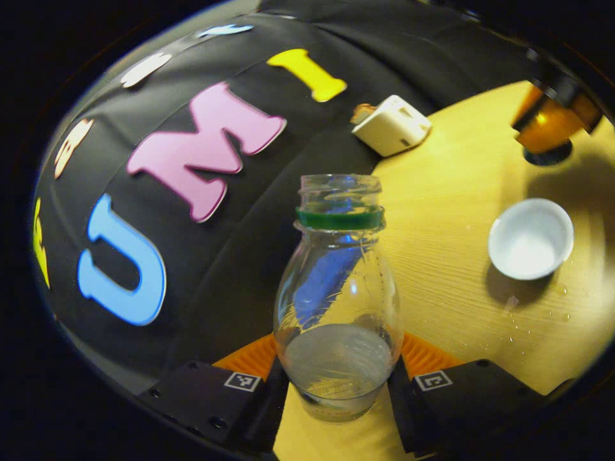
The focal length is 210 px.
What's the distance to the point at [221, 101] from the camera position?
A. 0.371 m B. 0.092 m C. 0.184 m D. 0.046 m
A
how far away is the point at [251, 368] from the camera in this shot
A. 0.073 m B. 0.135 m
A
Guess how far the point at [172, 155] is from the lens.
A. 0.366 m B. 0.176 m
A
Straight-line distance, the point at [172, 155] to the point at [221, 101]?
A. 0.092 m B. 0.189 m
B
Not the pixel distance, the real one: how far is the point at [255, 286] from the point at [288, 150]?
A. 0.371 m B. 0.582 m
A
